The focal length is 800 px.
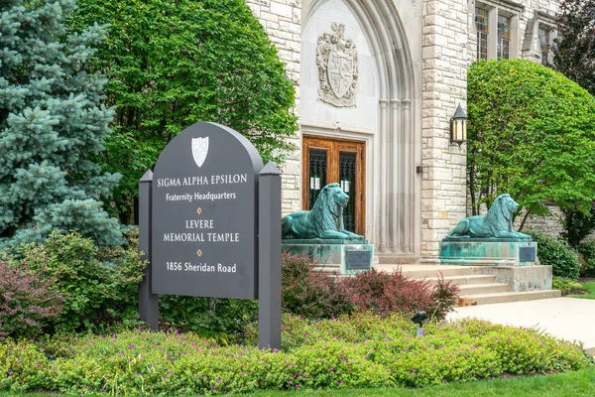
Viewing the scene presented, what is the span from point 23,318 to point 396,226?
12219mm

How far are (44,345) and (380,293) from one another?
15.1ft

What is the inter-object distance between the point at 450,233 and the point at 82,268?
10126 millimetres

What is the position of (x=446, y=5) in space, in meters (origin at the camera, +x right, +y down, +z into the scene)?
(3.53, -4.56, 18.78)

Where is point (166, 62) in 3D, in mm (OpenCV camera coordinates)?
(-1889, -1960, 11430)

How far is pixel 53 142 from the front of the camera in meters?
8.98

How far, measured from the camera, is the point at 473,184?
1992 cm

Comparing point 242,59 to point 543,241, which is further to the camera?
point 543,241

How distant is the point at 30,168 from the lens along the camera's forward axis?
8820 mm

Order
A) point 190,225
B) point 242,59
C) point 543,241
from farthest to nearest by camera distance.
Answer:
point 543,241, point 242,59, point 190,225

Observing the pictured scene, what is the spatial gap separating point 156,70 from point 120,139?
119 centimetres

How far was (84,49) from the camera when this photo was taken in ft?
32.9

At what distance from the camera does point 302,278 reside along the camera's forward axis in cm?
1012

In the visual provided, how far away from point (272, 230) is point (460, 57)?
43.0ft

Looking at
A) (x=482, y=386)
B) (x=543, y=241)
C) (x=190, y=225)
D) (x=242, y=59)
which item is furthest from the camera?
(x=543, y=241)

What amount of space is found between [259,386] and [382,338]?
2.08 meters

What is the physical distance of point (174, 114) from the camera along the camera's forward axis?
1155cm

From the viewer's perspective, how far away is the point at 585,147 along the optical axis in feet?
59.9

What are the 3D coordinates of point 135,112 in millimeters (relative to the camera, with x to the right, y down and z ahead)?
(-2442, -1292, 11977)

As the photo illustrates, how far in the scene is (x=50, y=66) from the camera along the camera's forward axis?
962cm

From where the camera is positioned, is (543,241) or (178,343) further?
(543,241)

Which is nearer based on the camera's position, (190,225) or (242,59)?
(190,225)

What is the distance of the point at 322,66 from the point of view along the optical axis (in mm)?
17219
